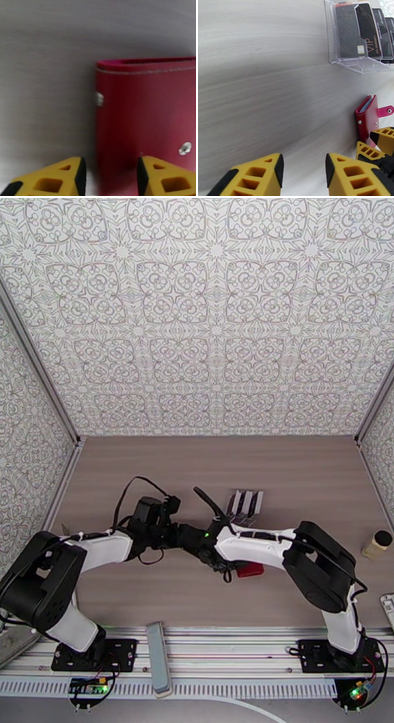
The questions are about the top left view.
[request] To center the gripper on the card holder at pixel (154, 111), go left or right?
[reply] Right.
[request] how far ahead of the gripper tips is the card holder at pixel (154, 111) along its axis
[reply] Approximately 12 mm.
